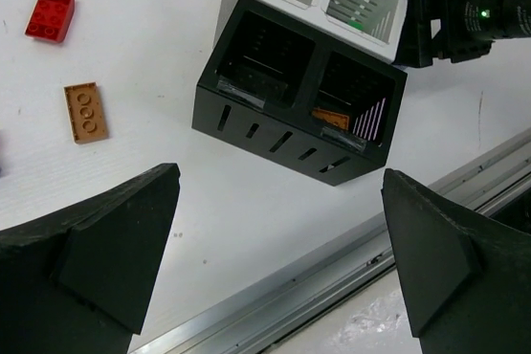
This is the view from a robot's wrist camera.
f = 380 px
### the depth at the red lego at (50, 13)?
16.2 inches

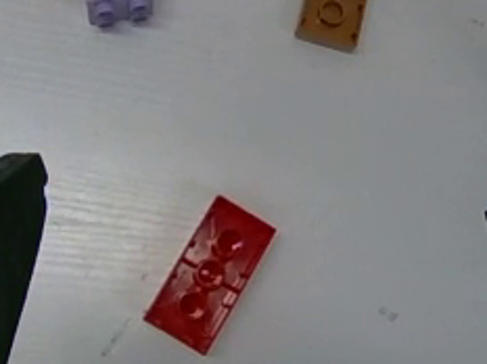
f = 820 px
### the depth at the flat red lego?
14.5 inches

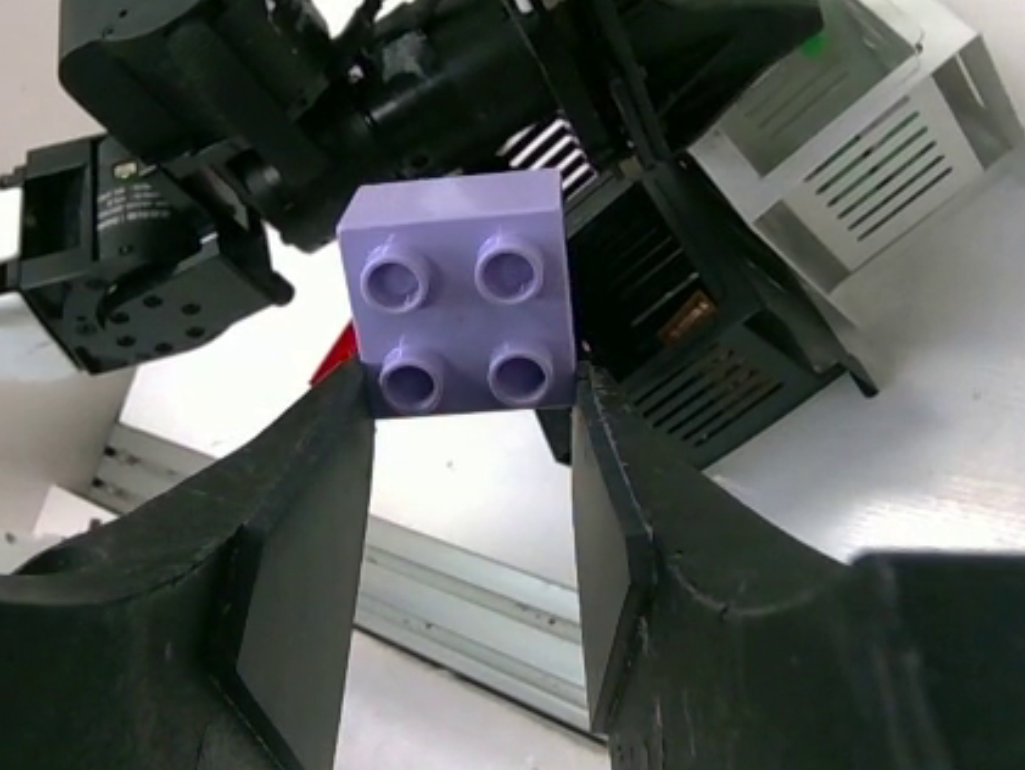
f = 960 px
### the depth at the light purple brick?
5.3 inches

